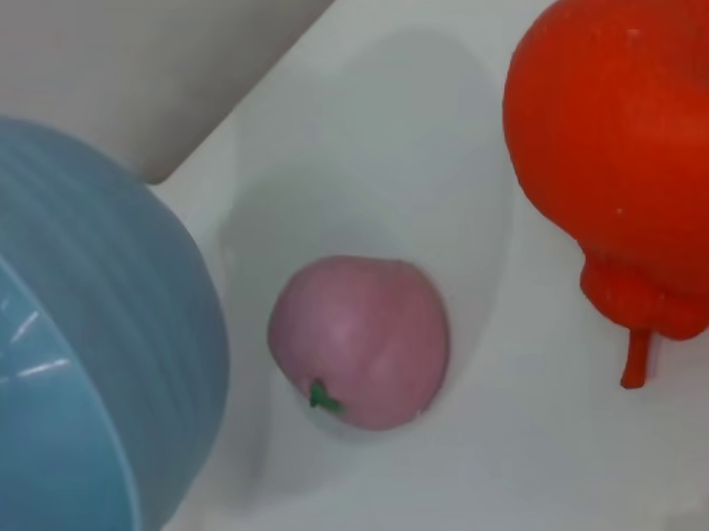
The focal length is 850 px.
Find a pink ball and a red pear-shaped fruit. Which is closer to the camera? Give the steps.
Pink ball: pixel (362, 341), depth ≈ 27.1 cm
Red pear-shaped fruit: pixel (678, 152), depth ≈ 16.9 cm
Depths: 16.9 < 27.1
Closer to the camera: red pear-shaped fruit
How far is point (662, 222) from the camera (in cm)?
17.8
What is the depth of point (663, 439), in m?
0.225
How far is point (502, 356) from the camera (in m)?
0.273
